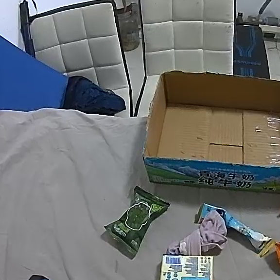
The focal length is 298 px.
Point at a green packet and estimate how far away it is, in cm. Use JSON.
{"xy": [136, 221], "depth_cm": 59.5}
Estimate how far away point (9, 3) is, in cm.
84.0
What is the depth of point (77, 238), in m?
0.602
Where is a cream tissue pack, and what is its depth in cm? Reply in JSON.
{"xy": [186, 273], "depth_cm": 53.2}
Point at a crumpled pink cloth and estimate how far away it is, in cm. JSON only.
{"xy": [202, 239], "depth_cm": 56.9}
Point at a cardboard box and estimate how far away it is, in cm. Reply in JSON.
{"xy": [226, 124], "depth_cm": 74.6}
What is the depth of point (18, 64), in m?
0.886
